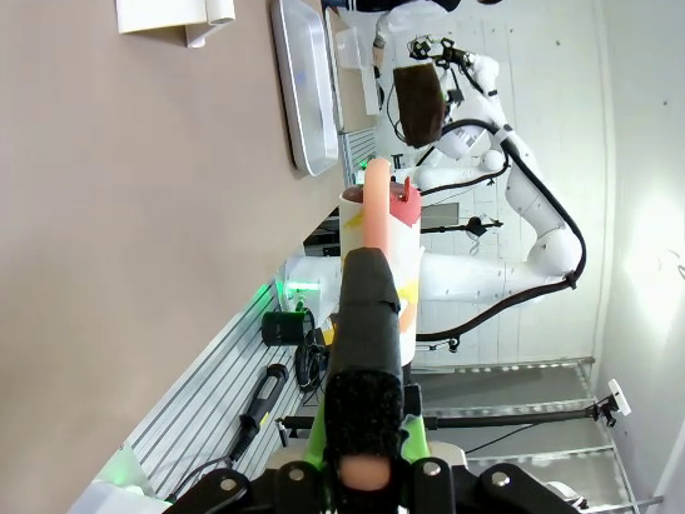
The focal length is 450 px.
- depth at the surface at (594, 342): 406 cm
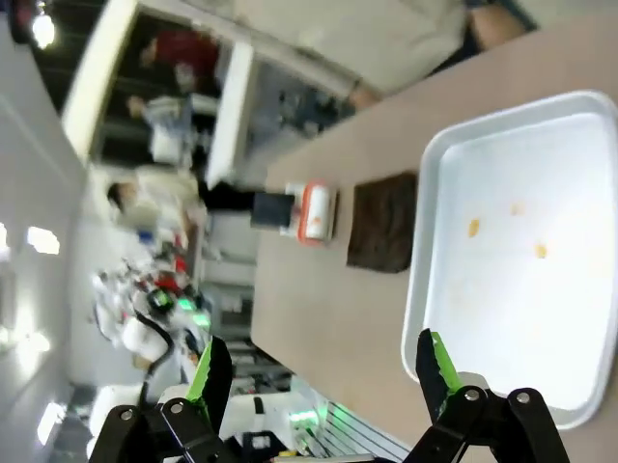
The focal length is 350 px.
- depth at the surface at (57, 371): 413 cm
